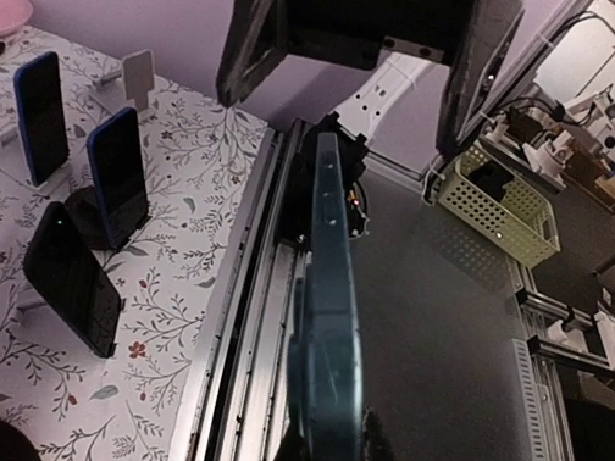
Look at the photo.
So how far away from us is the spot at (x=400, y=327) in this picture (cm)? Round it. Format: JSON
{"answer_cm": 56}

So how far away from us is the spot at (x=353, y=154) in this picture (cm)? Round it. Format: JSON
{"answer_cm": 51}

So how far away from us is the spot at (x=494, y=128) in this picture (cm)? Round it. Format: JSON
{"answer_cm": 117}

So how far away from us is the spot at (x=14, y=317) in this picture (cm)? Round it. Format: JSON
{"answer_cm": 34}

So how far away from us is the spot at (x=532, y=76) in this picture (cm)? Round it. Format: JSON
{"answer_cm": 62}

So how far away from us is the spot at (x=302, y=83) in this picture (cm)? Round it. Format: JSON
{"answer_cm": 73}

